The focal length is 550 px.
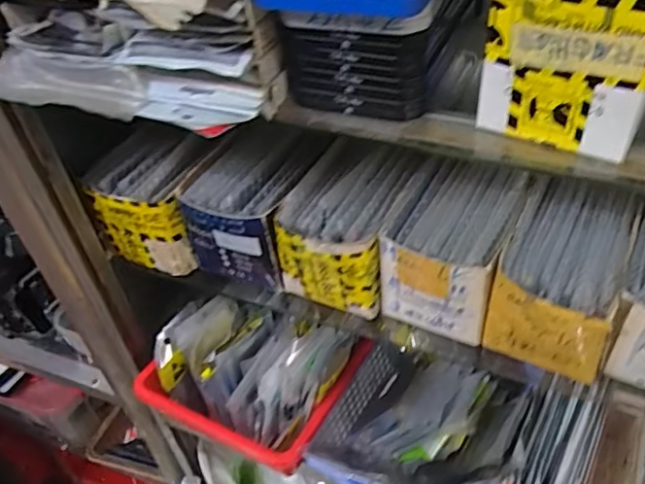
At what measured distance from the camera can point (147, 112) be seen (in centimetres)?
38.2

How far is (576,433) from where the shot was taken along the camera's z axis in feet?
1.637

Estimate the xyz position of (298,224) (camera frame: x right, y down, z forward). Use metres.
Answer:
(-0.019, -0.015, 0.472)

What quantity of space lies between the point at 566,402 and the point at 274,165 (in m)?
0.367

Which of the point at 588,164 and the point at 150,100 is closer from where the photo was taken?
the point at 588,164

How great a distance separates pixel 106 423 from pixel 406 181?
821 millimetres

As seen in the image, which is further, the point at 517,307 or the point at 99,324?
the point at 99,324

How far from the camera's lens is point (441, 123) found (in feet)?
1.199

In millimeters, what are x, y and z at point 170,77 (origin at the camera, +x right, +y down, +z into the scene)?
(-98, -108, 379)

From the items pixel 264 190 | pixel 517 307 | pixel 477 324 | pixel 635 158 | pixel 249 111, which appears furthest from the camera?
pixel 264 190

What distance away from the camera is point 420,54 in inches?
13.48

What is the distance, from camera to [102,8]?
36.2cm

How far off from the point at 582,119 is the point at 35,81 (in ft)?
1.184

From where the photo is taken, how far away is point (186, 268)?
55.8 cm

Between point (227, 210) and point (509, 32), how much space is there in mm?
280

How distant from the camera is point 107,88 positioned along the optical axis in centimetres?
39.1

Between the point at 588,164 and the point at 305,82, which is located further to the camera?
the point at 305,82

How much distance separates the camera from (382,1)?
0.299 metres

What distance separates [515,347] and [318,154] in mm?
254

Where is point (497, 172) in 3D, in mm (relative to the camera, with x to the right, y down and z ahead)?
(161, -63, 492)

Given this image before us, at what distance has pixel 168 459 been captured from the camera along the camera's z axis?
78.5 cm

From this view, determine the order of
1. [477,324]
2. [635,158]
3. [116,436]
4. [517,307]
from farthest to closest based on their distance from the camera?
[116,436] > [477,324] > [517,307] > [635,158]

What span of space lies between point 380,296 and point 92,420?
30.55 inches
